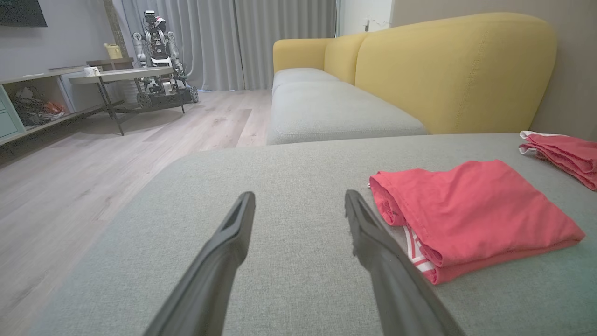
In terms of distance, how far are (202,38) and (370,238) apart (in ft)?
13.341

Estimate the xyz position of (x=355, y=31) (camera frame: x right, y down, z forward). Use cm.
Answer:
(62.9, -161.4, 248.0)

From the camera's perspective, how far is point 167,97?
99.86 inches

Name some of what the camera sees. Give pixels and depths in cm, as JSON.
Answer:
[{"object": "desk", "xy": [121, 75], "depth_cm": 166.1}]

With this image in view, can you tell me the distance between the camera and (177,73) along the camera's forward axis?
2.638 metres

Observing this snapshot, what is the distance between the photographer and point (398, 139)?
0.541 meters

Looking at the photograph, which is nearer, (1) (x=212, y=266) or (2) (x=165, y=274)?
(1) (x=212, y=266)

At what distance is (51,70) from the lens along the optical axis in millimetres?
1892

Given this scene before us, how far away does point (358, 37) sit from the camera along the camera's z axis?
5.528ft

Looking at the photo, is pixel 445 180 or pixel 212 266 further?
pixel 445 180

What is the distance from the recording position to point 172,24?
3162 mm

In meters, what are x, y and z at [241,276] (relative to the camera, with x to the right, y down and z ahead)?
(-0.060, 0.105, 0.240)

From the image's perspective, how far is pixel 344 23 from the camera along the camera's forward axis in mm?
2856

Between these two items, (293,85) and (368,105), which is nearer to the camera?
(368,105)

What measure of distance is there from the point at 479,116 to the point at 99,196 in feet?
5.155

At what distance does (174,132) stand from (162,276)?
1853 mm

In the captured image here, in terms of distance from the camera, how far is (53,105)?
5.825 feet

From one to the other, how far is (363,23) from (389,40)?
1.409m
